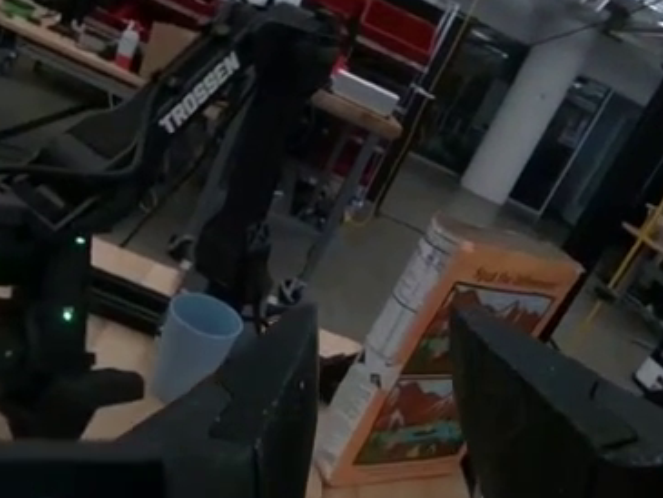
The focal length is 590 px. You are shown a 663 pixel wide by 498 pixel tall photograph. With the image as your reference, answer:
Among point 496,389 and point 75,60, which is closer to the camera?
point 496,389

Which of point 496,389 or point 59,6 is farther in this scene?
point 59,6

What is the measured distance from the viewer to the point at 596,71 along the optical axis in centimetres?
532.3

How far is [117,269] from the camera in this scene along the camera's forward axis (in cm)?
80.9

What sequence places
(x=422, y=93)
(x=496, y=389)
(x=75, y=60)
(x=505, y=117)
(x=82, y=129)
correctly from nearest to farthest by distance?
(x=496, y=389)
(x=82, y=129)
(x=75, y=60)
(x=422, y=93)
(x=505, y=117)

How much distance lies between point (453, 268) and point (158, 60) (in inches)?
91.51

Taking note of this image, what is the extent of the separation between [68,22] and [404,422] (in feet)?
9.42

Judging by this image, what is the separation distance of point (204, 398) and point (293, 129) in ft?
1.90

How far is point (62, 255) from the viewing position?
430 millimetres

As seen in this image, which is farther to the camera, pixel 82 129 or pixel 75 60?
pixel 75 60

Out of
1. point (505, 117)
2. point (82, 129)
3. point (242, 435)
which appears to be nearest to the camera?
point (242, 435)

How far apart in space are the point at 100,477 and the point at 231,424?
1.16 inches

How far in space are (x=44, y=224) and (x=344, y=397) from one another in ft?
1.07

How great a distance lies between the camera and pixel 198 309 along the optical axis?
652 mm

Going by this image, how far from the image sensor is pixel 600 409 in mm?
66

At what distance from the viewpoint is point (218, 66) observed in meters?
0.50

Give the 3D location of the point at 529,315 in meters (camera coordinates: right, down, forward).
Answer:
(0.214, 0.072, 0.635)

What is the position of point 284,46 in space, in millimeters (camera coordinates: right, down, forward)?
(-44, -191, 548)

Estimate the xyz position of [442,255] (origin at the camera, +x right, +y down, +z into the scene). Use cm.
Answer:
(9.9, 0.5, 52.5)

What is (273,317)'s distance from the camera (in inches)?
34.00

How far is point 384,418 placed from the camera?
601mm

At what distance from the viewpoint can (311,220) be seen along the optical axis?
381.3 centimetres
